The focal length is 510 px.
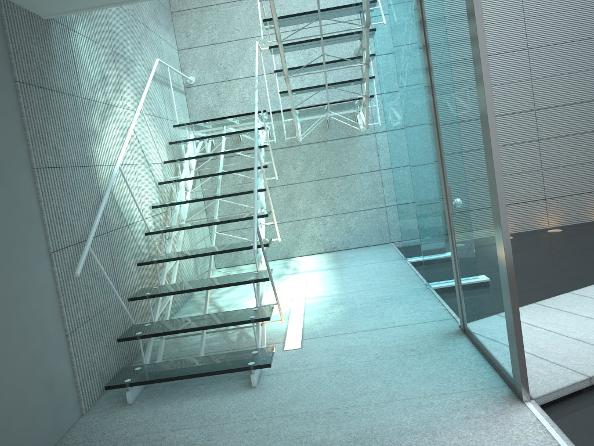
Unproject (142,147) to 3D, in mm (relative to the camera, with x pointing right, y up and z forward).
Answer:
(-1183, 445, 3951)

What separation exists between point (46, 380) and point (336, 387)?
129 cm

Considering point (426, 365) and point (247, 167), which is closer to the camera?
point (426, 365)

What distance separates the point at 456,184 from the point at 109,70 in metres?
2.43

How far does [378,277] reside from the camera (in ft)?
14.0

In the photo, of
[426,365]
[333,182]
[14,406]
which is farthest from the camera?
[333,182]

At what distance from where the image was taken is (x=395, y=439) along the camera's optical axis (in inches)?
73.7

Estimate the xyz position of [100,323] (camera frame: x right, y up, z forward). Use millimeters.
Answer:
(-1075, -645, 2813)

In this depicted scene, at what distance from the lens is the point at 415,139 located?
11.0 ft

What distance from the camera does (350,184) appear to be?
561 cm

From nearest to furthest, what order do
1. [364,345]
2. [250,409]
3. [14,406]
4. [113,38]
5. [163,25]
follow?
[14,406] < [250,409] < [364,345] < [113,38] < [163,25]

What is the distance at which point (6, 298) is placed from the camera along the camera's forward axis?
6.79 feet

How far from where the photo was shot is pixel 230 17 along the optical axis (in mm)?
5493

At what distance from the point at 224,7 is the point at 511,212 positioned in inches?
147

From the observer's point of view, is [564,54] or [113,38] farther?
[564,54]

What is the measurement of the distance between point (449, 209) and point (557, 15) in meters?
3.66

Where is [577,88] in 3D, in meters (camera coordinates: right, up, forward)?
(2.87, 1.19, 5.25)

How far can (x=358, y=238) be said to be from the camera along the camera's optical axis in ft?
18.6

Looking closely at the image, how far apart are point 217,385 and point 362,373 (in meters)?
0.73

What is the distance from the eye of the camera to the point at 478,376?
7.41ft

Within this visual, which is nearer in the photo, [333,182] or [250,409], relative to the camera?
[250,409]

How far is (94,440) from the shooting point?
2.23 m

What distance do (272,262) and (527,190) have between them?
280cm
